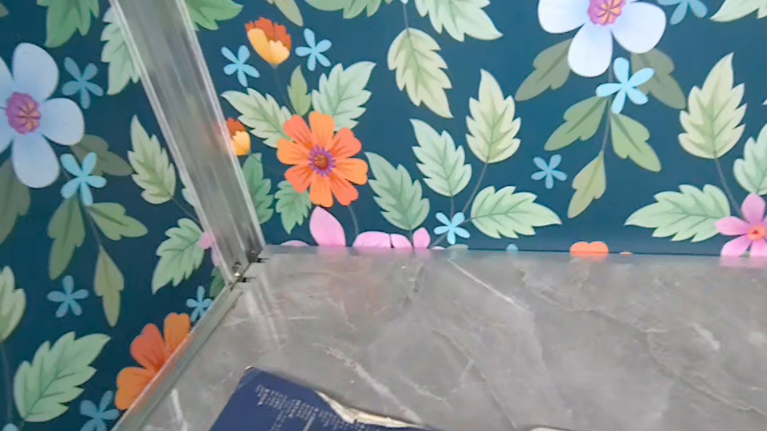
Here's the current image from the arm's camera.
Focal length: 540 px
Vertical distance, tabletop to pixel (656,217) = 16 millimeters
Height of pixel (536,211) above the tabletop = 21 millimeters
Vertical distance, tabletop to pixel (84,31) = 204 millimeters
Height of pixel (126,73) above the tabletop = 167 millimeters
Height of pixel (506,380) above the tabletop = 0 millimeters
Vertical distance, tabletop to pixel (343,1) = 195 millimeters
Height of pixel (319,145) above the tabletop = 84 millimeters
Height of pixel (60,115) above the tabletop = 162 millimeters
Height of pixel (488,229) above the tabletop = 0 millimeters
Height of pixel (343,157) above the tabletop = 72 millimeters
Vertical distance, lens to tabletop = 268 millimeters
